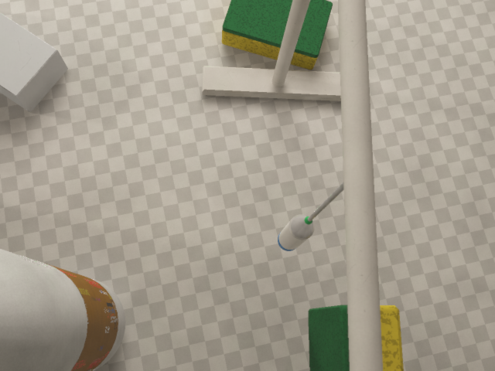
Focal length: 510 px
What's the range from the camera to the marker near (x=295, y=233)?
367 millimetres
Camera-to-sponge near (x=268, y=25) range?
535 millimetres
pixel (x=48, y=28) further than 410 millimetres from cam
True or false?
True
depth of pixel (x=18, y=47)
502 millimetres
